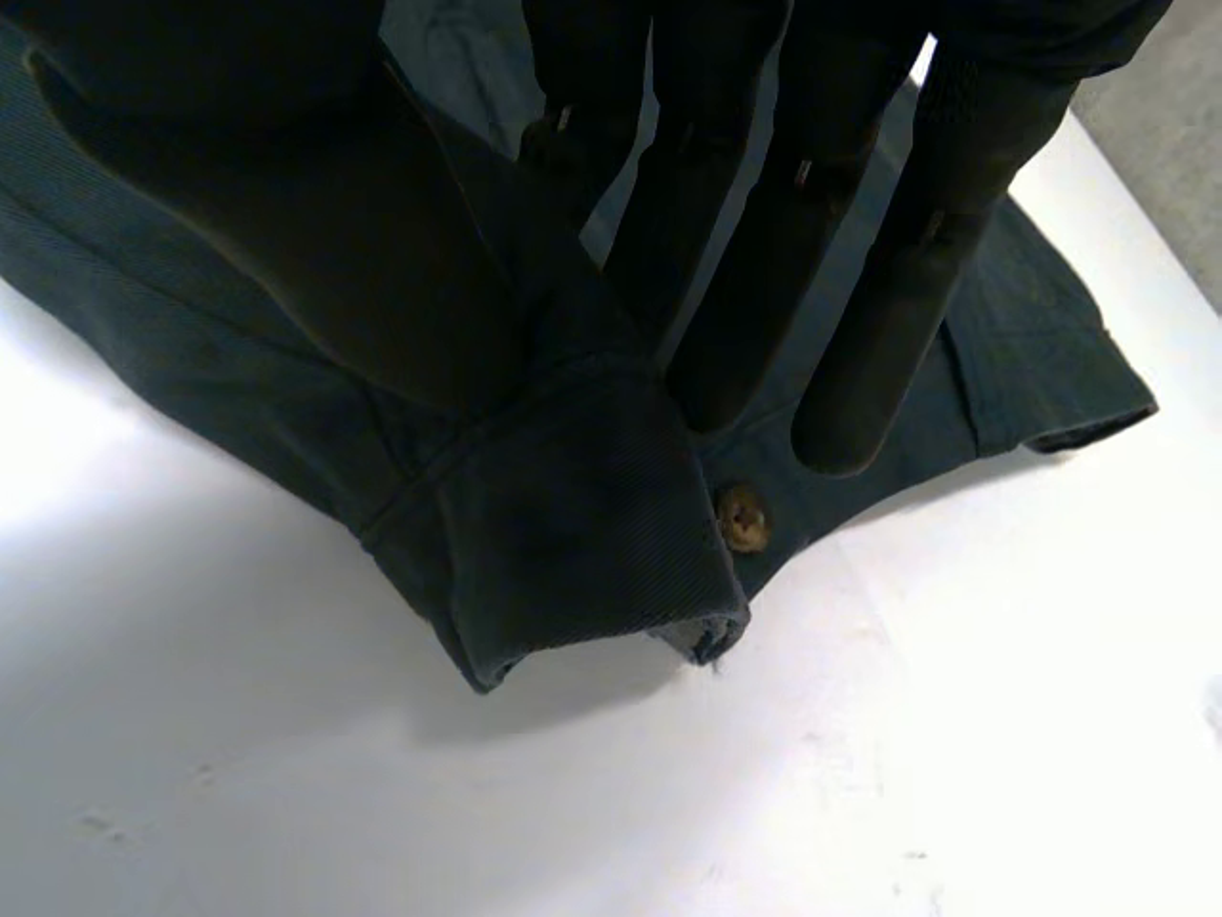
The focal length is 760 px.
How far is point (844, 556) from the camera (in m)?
0.24
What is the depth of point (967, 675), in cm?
24.8
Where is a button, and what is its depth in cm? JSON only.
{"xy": [743, 518], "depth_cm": 22.2}
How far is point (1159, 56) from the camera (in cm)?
57.8
